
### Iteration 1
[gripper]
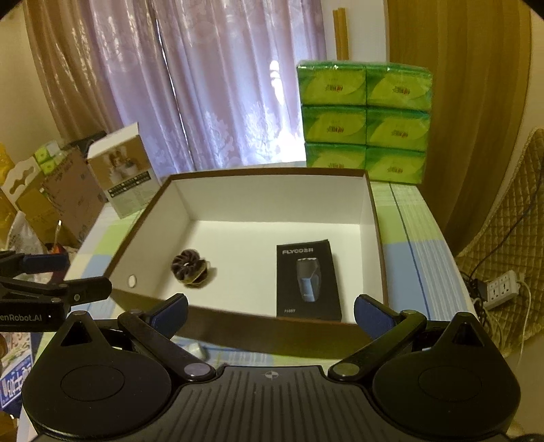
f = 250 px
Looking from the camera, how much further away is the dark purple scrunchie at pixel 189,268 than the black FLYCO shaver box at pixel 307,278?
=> 0.052 meters
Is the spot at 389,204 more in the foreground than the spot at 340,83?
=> no
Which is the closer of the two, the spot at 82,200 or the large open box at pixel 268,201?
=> the large open box at pixel 268,201

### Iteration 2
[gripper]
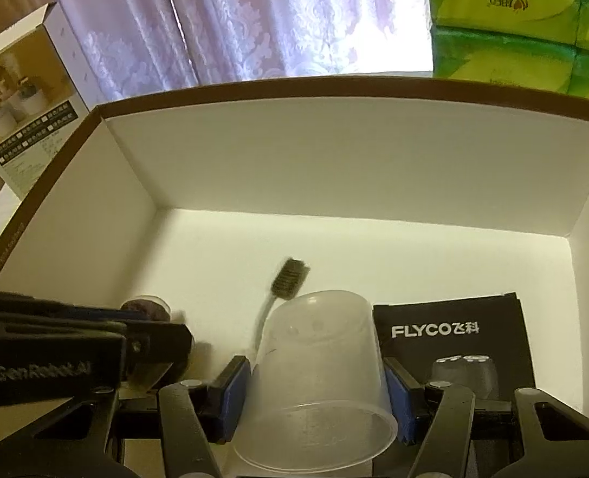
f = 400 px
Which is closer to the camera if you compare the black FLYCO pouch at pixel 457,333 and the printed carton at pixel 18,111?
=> the black FLYCO pouch
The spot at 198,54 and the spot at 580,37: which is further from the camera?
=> the spot at 198,54
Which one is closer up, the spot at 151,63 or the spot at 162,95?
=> the spot at 162,95
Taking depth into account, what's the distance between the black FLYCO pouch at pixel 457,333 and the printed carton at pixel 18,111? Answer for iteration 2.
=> 0.437 meters
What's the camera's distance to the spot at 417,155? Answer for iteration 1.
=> 0.443 meters
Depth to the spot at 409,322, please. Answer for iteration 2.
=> 0.191 meters
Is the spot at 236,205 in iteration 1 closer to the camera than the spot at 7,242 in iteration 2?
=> no
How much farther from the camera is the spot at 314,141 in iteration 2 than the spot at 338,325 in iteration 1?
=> 0.037 meters
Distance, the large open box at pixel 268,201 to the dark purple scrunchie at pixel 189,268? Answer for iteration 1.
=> 0.176 meters
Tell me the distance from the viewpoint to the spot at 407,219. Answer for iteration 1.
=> 0.434 meters
